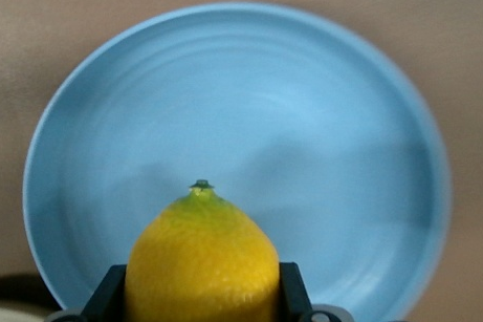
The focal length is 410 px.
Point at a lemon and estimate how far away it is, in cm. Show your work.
Position in the image: (203, 266)
Endpoints: (126, 281), (278, 281)
Size in pixels = 278 - 126 = 152 px
True size ≈ 5.1 cm
Depth = focal length × true size / size in pixels = 410 × 5.1 / 152 = 13.8 cm
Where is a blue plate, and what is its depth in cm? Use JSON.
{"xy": [264, 101], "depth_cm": 18.8}
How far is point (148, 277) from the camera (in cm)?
13.0
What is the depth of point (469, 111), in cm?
20.0
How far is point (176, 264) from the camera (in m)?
0.129
